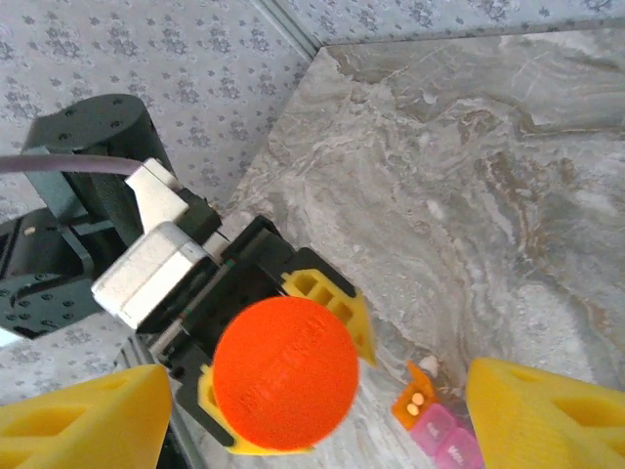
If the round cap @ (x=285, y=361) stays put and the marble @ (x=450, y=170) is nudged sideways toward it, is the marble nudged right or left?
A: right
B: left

B

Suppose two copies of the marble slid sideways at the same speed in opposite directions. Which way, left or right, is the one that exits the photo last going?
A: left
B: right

A

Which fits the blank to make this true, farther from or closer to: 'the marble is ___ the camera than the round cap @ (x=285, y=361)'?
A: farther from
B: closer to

A

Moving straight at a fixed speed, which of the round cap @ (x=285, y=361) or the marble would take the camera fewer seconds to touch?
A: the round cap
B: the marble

A

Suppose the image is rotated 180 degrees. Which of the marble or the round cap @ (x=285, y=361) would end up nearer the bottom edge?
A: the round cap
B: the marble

B

